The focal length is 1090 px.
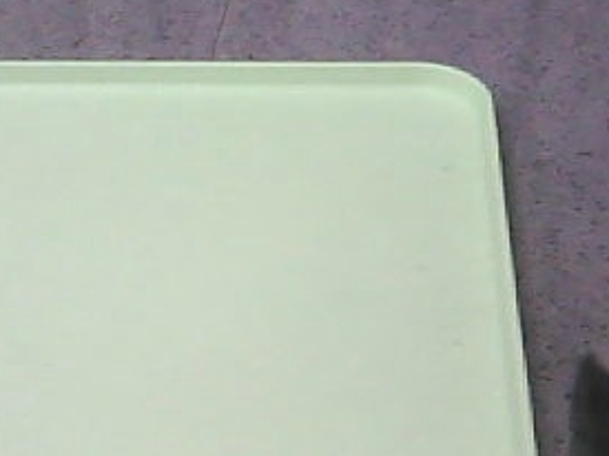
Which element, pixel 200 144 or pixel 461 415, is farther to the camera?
pixel 200 144

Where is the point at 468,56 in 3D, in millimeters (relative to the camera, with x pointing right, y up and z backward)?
(81, 86, -545)

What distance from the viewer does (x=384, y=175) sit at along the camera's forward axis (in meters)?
0.463

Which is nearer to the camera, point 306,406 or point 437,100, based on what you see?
point 306,406

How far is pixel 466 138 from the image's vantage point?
0.483 metres

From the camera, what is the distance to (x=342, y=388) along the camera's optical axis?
37.1 centimetres

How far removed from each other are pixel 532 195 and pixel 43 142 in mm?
215

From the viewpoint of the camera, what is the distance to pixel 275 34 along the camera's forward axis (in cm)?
56.8

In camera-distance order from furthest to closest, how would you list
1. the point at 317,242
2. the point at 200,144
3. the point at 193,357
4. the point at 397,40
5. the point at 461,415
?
the point at 397,40
the point at 200,144
the point at 317,242
the point at 193,357
the point at 461,415

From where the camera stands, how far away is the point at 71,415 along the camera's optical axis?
36.5cm

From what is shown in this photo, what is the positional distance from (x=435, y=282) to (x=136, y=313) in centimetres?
11.2

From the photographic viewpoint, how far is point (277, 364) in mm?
381

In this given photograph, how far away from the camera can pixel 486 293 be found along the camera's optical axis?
406 mm

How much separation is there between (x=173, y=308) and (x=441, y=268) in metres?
0.102

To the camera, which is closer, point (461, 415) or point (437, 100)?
point (461, 415)

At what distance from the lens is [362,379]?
37.4 centimetres

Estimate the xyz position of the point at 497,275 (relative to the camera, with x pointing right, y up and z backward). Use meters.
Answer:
(0.071, -0.017, -0.411)

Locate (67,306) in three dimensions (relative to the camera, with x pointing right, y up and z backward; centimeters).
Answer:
(-8.8, -2.9, -40.5)

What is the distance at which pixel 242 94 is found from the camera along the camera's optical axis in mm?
515

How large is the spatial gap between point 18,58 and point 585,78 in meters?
0.283

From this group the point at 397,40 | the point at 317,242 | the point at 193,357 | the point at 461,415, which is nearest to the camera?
the point at 461,415

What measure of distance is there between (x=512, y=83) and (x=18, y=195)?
0.237 meters

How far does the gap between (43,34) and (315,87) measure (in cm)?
16.0
